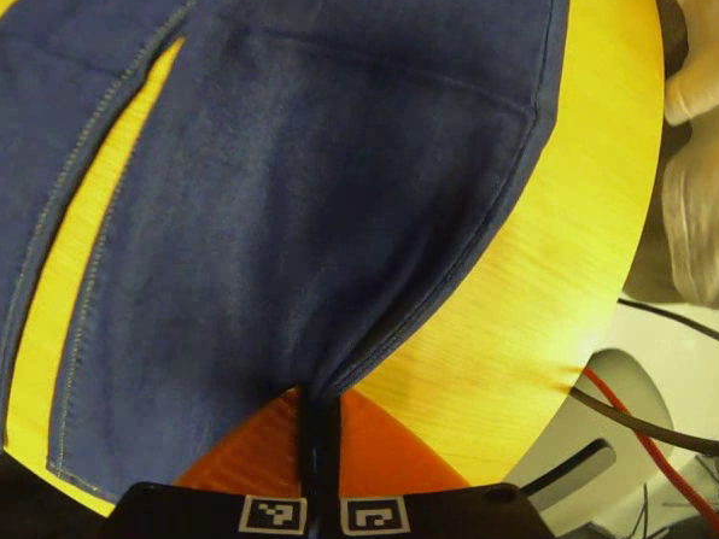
depth to the table at column 568, row 282 (inches) ... 6
the jeans at column 279, row 162 observed depth (inches) ... 5
the jeans at column 279, row 162 → the spot at column 45, row 230 length (inches) ... 4
the spot at column 494, row 104 z-depth (inches) ... 5
